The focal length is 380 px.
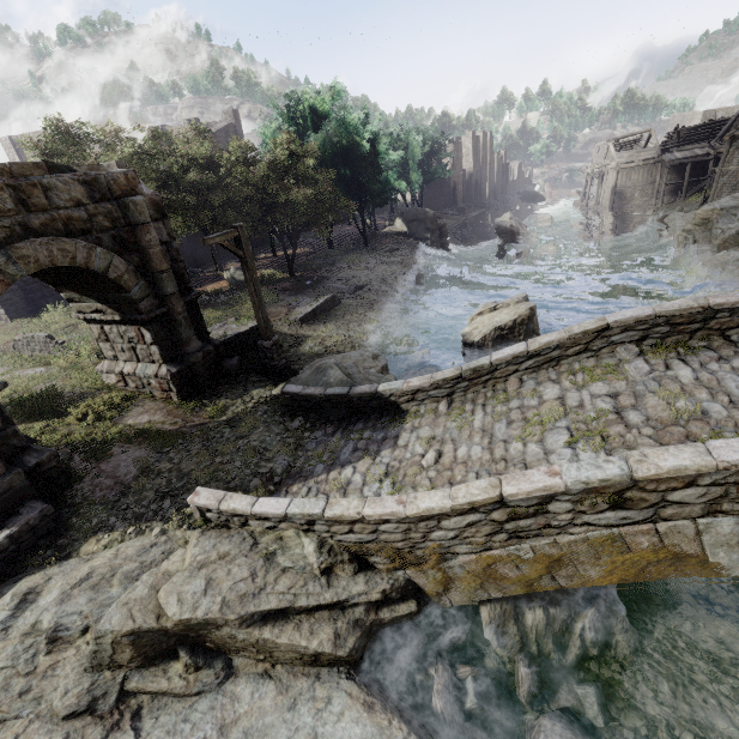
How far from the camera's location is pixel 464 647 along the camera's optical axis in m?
6.43

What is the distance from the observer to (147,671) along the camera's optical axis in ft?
18.1

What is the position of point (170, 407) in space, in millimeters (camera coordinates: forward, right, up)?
(11181, -5799, -1114)

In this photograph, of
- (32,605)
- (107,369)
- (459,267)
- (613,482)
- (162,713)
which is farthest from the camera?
(459,267)

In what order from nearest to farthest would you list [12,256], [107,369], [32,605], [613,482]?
[613,482]
[32,605]
[12,256]
[107,369]

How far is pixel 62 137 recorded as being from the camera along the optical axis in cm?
1783

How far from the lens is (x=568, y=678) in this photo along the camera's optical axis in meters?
6.06

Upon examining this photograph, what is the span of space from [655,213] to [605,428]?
54.2 m

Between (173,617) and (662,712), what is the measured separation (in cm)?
732

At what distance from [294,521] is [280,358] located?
23.6 feet

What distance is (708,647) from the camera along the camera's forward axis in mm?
6389

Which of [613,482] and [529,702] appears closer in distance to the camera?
[613,482]

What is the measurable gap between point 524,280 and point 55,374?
27.5 meters

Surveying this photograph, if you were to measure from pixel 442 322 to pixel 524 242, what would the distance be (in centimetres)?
2221

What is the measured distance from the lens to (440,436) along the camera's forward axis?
783 cm

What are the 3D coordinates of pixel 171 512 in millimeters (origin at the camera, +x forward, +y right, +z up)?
(7733, -3985, -2870)

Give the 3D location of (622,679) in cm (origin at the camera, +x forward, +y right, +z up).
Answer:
(612, 403, -495)

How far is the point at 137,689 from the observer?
5391 mm

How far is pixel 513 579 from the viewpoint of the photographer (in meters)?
5.54

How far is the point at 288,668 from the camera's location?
564cm

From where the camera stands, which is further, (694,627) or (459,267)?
(459,267)

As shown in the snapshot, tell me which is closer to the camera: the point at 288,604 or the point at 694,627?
the point at 288,604

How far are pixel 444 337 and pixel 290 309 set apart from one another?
7.86 metres
